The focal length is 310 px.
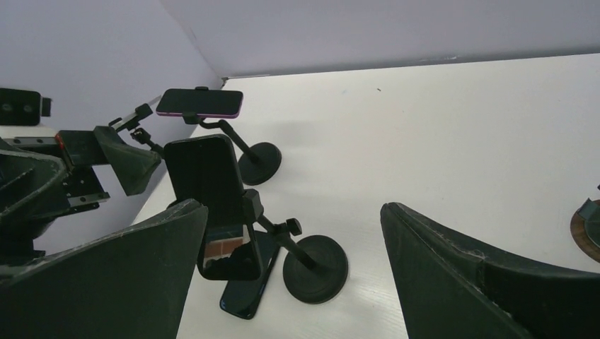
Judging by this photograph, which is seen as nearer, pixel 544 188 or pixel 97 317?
pixel 97 317

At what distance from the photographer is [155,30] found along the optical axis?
0.844m

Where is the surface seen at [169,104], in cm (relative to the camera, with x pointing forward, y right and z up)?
(54.1, -22.8, 11.3)

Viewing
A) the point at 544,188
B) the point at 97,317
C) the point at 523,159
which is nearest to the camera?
the point at 97,317

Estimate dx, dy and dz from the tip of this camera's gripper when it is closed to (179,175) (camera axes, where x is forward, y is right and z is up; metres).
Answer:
(0.133, -0.107, 0.012)

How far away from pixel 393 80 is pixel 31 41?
0.775 m

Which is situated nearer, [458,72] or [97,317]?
[97,317]

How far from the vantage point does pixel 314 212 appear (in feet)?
1.893

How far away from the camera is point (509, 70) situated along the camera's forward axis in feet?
1.866

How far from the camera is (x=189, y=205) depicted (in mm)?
134

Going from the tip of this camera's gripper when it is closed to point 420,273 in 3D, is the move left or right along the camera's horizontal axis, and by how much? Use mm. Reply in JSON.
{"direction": "right", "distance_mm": 45}

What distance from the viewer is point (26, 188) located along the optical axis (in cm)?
26.3

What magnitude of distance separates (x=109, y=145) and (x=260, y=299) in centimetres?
34.1

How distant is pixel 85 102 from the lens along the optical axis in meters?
0.723

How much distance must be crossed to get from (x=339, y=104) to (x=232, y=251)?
0.504m

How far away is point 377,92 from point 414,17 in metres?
0.162

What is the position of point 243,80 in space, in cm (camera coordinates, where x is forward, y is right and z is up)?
(96.1, -17.0, 27.8)

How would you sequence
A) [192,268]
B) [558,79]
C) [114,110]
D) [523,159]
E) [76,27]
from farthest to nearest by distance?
[114,110], [76,27], [558,79], [523,159], [192,268]

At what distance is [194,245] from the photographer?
133 mm

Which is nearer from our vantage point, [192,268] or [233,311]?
[192,268]

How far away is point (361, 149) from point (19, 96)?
0.514 metres

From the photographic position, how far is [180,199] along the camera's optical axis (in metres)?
0.288

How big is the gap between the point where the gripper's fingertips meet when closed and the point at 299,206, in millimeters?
453

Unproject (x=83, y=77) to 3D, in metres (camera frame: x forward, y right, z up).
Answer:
(0.712, -0.506, 0.215)

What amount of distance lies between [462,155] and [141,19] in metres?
0.845

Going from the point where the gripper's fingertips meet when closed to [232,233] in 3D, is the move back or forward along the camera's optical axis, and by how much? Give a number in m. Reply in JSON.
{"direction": "forward", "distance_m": 0.140}

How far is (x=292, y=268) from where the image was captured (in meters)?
0.520
